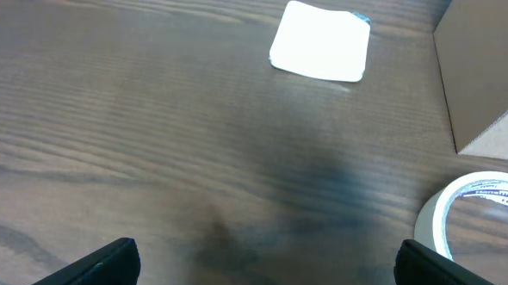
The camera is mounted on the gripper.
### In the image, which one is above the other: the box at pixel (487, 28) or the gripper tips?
The box at pixel (487, 28)

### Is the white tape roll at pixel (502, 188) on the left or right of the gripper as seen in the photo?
Right

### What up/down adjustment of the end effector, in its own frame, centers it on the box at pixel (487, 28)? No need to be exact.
3 in up

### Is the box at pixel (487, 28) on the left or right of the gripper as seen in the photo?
Right

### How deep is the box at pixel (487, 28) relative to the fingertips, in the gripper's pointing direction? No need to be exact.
5 in

